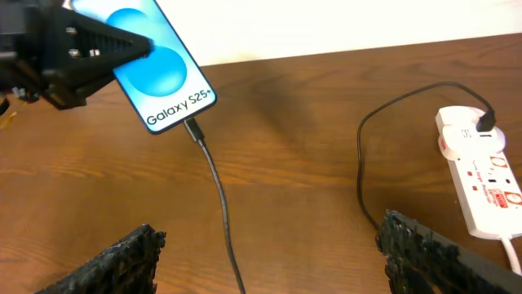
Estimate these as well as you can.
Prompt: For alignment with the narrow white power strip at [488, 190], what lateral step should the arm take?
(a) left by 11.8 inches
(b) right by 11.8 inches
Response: b

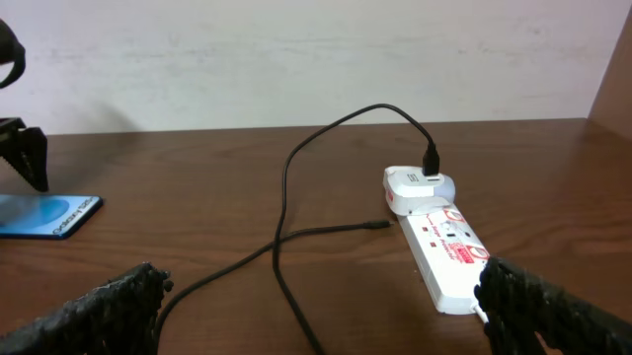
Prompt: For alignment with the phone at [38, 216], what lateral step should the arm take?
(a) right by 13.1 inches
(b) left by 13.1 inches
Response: b

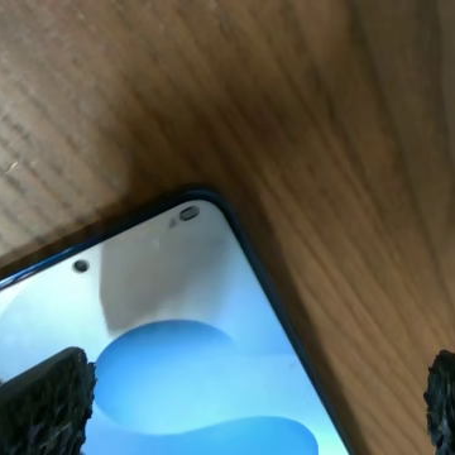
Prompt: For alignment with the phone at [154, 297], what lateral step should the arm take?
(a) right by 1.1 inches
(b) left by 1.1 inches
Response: b

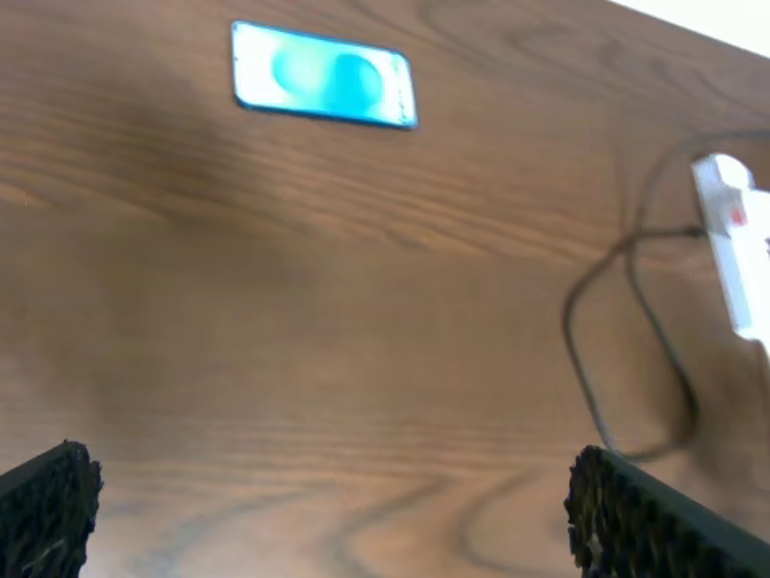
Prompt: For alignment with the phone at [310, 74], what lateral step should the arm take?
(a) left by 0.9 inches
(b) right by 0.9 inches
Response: a

